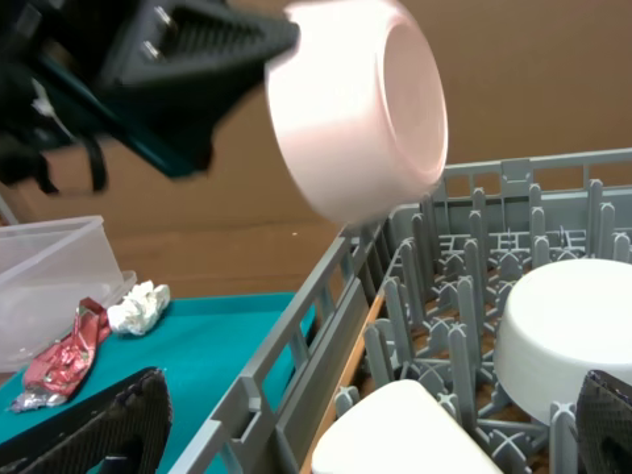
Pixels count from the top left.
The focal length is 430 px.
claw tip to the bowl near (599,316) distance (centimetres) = 18.0
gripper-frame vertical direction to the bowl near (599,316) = down
